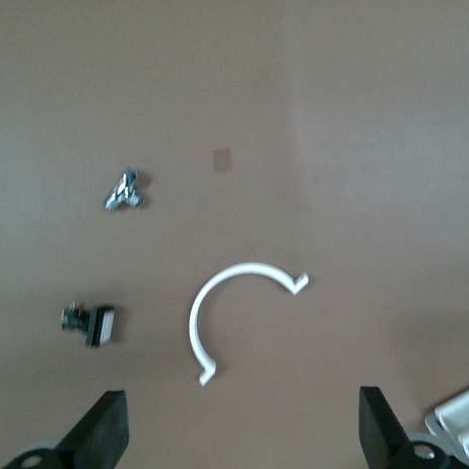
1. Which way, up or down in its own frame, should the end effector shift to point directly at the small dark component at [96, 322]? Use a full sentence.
To aim directly at the small dark component at [96, 322], the end effector must shift, in its own frame, down.
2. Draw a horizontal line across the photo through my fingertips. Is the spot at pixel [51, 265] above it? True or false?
True.
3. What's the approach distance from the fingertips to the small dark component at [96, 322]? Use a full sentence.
Measured along the approach axis, the fingertips are short of the small dark component at [96, 322] by 32.4 centimeters.
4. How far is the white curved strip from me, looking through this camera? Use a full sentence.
The z-distance from the camera to the white curved strip is 51.8 centimeters.
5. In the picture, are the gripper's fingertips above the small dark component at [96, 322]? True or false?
False.
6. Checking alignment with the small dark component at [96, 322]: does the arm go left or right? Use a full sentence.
Aligning the TCP with the small dark component at [96, 322] requires a shift to the left.
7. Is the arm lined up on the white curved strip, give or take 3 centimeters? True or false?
False
